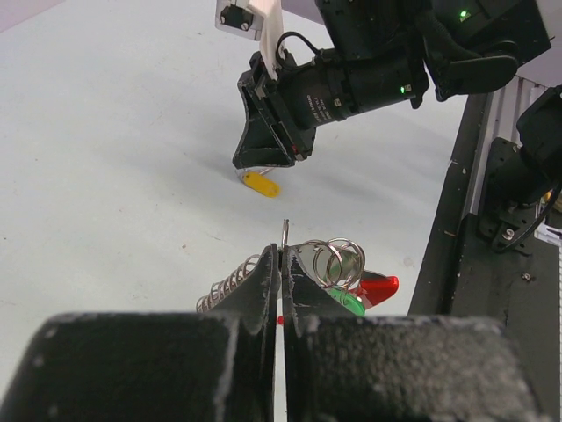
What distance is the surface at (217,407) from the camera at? 0.032 m
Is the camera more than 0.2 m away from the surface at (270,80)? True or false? true
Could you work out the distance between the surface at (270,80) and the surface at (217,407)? 0.296 m
